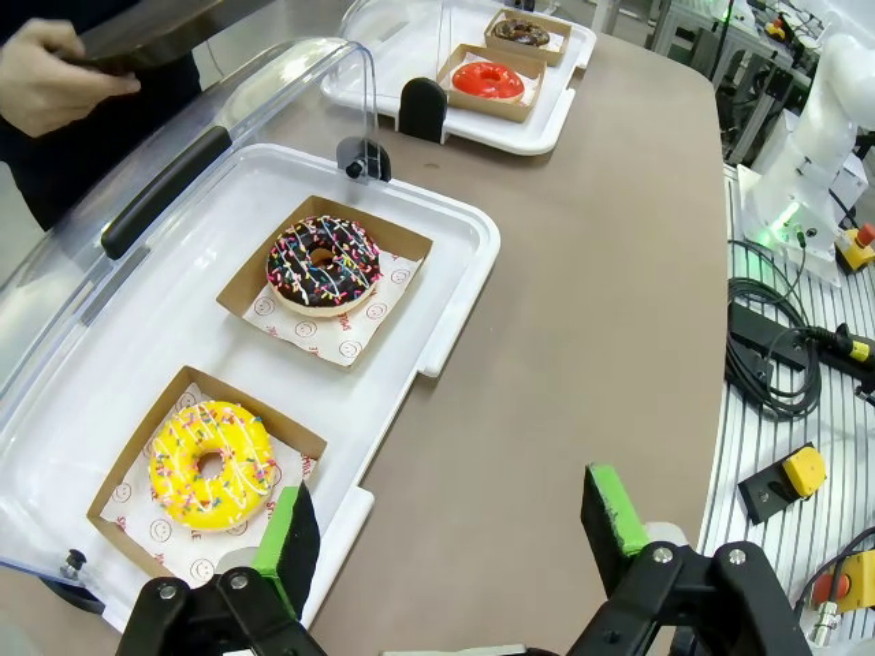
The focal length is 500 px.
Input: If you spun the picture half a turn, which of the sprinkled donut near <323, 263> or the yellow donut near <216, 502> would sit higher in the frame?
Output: the yellow donut
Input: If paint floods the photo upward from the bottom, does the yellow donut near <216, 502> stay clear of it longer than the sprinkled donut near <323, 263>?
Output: no
